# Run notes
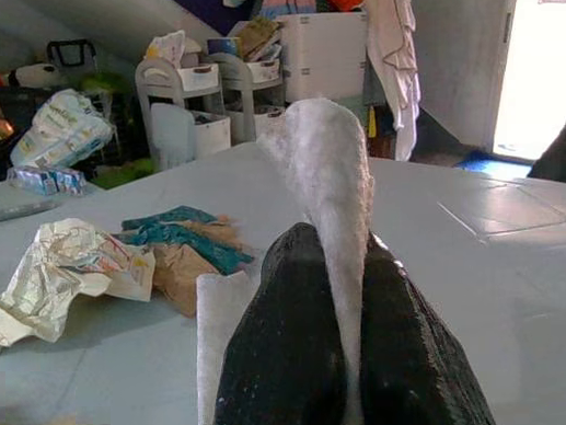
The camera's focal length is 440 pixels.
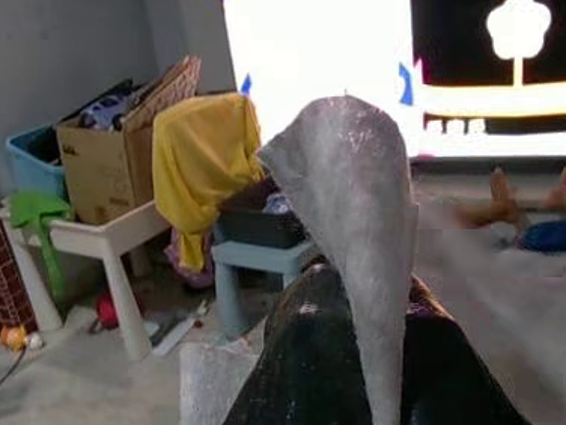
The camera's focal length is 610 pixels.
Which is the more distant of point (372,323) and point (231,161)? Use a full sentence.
Of point (372,323) and point (231,161), the one with the larger depth is point (231,161).
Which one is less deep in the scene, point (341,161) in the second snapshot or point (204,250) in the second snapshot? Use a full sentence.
Between point (341,161) in the second snapshot and point (204,250) in the second snapshot, the one that comes first in depth is point (341,161) in the second snapshot.
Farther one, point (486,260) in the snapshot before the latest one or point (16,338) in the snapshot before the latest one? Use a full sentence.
Checking point (486,260) in the snapshot before the latest one against point (16,338) in the snapshot before the latest one, the farther from the camera turns out to be point (486,260) in the snapshot before the latest one.
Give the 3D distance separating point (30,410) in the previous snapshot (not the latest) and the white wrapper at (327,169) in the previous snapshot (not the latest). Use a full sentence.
Point (30,410) in the previous snapshot (not the latest) and the white wrapper at (327,169) in the previous snapshot (not the latest) are 10.4 in apart.
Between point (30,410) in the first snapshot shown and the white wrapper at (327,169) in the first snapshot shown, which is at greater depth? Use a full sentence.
Of point (30,410) in the first snapshot shown and the white wrapper at (327,169) in the first snapshot shown, the one farther from the camera is point (30,410) in the first snapshot shown.
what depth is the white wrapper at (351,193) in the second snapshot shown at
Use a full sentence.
From where the picture was taken, the white wrapper at (351,193) in the second snapshot shown is about 3.0 in away.
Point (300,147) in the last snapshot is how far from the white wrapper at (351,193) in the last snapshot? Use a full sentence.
The Euclidean distance from the white wrapper at (351,193) in the last snapshot to point (300,147) in the last snapshot measures 0.7 in.
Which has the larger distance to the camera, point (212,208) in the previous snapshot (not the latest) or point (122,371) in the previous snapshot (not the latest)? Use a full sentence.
Between point (122,371) in the previous snapshot (not the latest) and point (212,208) in the previous snapshot (not the latest), the one that lies farther from the camera is point (212,208) in the previous snapshot (not the latest).
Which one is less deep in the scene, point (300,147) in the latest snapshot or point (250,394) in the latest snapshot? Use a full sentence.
From the camera's viewpoint, the closer of point (300,147) in the latest snapshot and point (250,394) in the latest snapshot is point (250,394) in the latest snapshot.
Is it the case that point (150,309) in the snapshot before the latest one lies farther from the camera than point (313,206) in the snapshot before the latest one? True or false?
true
